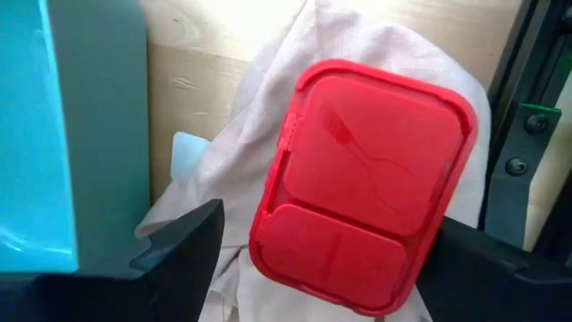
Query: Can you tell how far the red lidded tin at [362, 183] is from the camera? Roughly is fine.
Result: approx. 0.08 m
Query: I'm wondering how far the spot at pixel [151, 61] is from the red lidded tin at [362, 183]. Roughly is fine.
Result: approx. 0.15 m
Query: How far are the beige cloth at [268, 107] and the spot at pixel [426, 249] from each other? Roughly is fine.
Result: approx. 0.10 m
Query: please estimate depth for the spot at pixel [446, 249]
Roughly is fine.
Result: approx. 0.08 m
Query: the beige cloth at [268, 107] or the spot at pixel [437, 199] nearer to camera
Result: the spot at pixel [437, 199]
